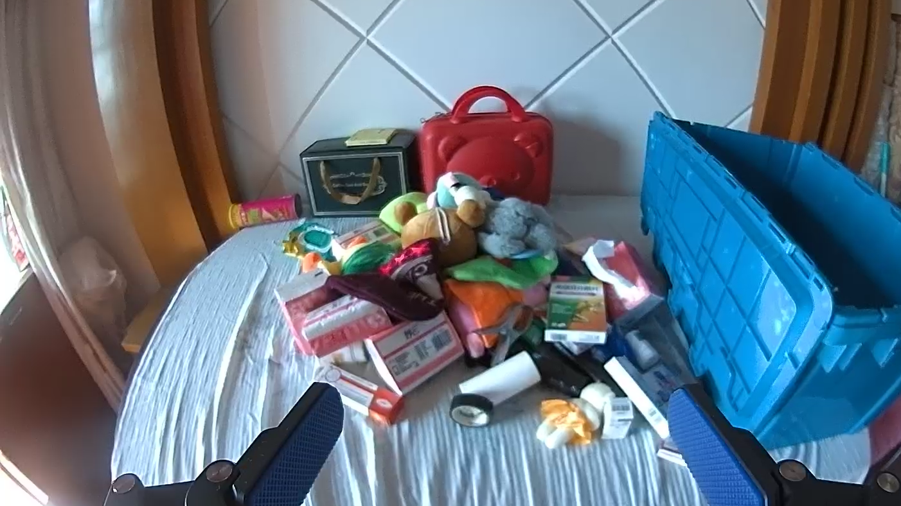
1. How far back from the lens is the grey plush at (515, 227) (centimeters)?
Roughly 59.4 cm from the viewpoint.
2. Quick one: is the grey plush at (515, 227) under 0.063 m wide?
No
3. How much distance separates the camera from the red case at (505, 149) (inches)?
The camera is 32.5 in from the red case at (505, 149).
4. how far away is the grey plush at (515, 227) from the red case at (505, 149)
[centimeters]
Looks like 30.5 cm.
